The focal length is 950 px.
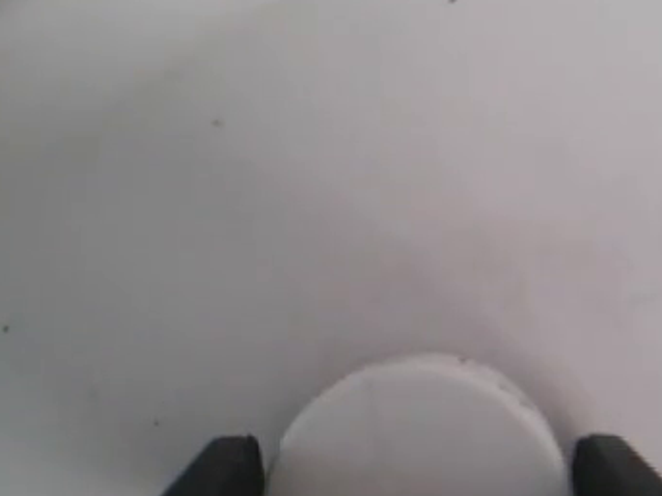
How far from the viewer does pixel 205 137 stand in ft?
0.466

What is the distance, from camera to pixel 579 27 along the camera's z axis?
13.1cm

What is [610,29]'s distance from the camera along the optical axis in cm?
13.1

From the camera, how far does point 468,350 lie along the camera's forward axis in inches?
5.30

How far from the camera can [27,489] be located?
148mm

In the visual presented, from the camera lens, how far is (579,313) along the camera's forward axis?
132 millimetres

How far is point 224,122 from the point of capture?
0.465 feet

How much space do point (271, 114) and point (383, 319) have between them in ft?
0.112

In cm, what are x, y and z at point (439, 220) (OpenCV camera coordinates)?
(1.6, -0.4, 13.6)

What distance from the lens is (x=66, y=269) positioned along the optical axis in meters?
0.145

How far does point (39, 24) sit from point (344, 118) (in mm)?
45

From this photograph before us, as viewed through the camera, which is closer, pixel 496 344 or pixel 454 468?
pixel 454 468

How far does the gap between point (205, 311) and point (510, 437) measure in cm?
5.3

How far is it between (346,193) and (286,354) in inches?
0.98

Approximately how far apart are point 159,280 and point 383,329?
3.4 centimetres

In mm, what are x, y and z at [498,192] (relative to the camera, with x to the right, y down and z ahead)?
(24, -8, 134)

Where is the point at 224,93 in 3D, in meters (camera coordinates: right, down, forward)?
(-0.015, -0.023, 0.141)

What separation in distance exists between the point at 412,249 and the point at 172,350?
0.038m

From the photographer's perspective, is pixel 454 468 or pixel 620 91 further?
pixel 620 91

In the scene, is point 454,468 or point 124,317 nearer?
point 454,468

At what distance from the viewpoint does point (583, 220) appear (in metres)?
0.132
